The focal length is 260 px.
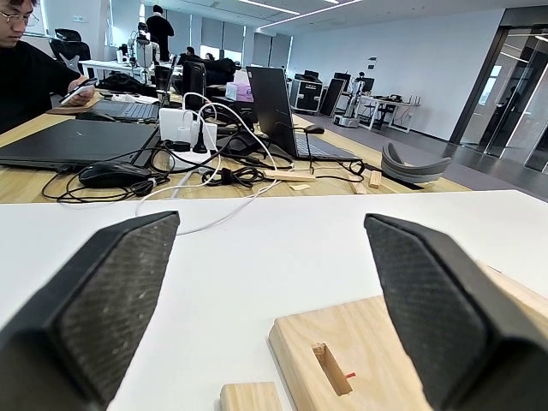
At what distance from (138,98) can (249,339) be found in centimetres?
131.8

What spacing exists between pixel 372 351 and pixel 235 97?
114.9 cm

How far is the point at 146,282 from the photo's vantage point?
7.6 cm

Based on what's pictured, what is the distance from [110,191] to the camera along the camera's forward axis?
431 mm

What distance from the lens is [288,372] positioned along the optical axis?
19.5 cm

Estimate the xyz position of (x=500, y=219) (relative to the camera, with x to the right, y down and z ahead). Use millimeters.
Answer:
(495, 17, 562)

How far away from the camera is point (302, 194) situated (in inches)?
21.68

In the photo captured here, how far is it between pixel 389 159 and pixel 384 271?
2.423 feet

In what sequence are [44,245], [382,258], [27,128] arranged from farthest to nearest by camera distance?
[27,128] → [44,245] → [382,258]

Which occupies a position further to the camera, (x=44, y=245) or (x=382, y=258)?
(x=44, y=245)

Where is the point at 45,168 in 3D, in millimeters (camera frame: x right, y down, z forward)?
(-405, -77, 463)

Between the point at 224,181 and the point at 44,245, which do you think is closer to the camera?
the point at 44,245

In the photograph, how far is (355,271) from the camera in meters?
0.333

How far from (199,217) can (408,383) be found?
31.0cm

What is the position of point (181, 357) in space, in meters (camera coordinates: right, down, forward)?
(-0.072, 0.115, 0.204)

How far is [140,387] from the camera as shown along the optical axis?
182mm

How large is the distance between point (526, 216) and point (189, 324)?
76.6 cm

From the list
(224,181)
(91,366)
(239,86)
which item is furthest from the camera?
(239,86)

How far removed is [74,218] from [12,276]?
109 mm

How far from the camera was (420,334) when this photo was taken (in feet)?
0.213

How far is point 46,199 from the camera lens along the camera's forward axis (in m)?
0.381

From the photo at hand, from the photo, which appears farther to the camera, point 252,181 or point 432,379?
point 252,181

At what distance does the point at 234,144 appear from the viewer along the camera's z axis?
73.2cm
